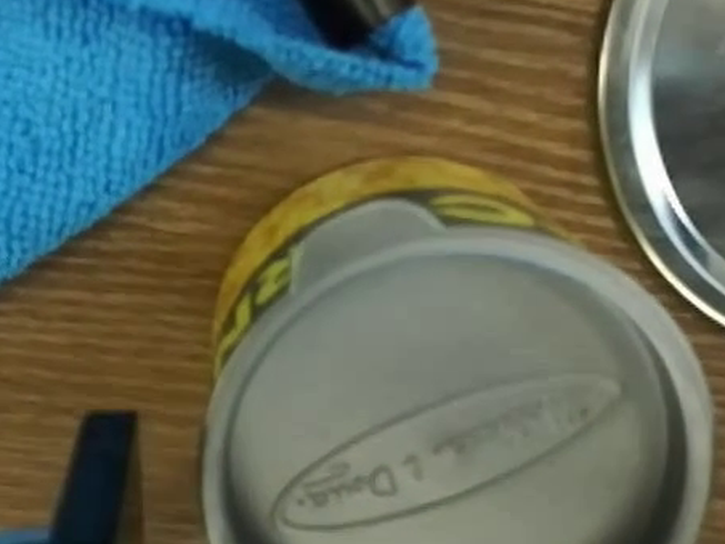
Can you tell how far point 52,71 is from the camera, in centimeters? Format: JSON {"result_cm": 18.5}
Which is at a greater distance from the camera, point 454,257 or point 145,255? Format: JSON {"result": "point 145,255"}
Can you tell if point 223,185 is more than 9 centimeters away from the camera? Format: JSON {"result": true}
